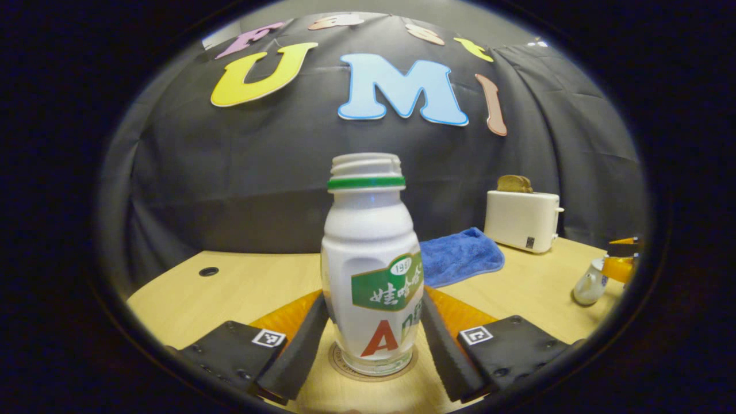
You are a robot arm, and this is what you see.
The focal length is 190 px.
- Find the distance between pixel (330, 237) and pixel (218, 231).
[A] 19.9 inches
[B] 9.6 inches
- [A]
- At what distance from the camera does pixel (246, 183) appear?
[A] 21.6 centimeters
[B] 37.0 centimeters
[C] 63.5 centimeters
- [B]
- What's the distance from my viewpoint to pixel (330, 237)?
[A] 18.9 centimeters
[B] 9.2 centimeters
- [B]
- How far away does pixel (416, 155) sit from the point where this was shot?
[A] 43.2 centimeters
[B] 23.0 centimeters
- [A]
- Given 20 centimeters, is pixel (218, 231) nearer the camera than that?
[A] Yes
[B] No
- [B]
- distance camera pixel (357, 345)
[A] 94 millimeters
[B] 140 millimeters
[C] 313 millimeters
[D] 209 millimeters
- [A]
